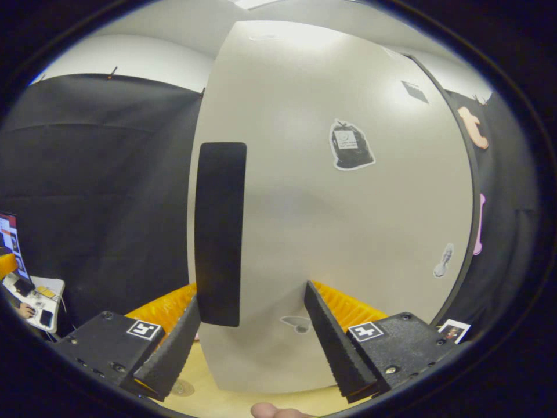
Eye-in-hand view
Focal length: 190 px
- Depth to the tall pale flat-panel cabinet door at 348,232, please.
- Around 0.149 m.
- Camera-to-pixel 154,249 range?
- Approximately 0.471 m.
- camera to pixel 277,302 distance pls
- About 0.140 m.
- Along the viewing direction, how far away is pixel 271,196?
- Maybe 0.143 m.
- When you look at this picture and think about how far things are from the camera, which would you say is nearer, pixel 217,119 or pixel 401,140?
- Closer: pixel 217,119
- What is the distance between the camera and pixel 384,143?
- 0.160 m from the camera.
